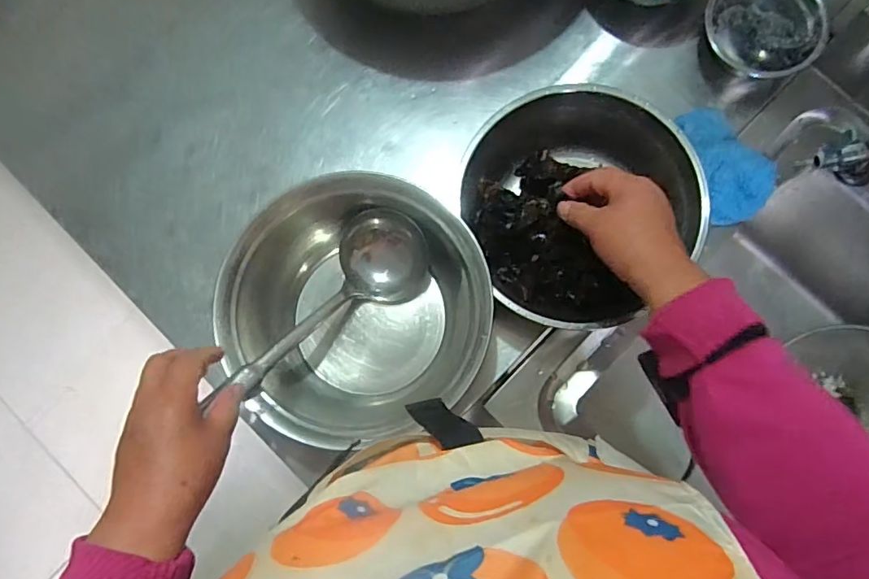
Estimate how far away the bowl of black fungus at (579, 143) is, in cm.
57.4
